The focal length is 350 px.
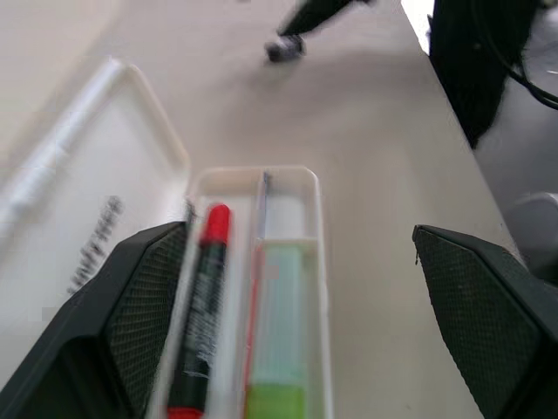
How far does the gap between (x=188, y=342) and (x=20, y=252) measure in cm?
8.2

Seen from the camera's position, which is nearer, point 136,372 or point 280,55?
point 136,372

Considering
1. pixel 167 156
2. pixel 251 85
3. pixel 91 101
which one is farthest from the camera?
pixel 251 85

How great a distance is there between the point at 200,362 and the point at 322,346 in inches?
2.30

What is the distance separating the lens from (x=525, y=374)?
58mm

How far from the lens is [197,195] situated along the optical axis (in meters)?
0.237

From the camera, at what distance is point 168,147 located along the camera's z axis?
0.726 feet

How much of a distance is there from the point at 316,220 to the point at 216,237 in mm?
63

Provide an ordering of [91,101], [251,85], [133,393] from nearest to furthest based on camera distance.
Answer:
[133,393] → [91,101] → [251,85]

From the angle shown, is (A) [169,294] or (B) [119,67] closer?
(A) [169,294]

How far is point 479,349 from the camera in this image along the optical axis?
0.069 m

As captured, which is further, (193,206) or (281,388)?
(193,206)

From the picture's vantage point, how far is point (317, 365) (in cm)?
16.4

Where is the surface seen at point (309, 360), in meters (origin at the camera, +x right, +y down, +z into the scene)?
(0.015, 0.072, 0.166)

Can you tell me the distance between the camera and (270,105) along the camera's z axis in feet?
1.017

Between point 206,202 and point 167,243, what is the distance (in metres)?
0.151

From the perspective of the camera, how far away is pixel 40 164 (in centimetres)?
12.1

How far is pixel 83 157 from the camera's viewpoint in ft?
0.472

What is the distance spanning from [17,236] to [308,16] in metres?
0.281

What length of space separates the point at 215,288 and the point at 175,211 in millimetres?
66

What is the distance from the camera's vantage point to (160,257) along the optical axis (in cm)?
8.0

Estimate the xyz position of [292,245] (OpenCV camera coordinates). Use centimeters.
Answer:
(0.8, 2.0, 20.1)

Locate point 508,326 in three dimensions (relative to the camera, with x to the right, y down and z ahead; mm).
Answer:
(42, 21, 61)
